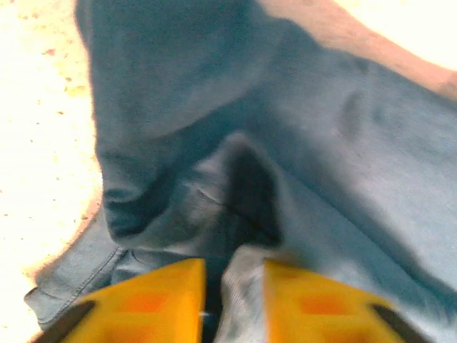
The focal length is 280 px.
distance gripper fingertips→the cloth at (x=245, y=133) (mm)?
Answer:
The separation between the fingertips and the cloth at (x=245, y=133) measures 51 mm.
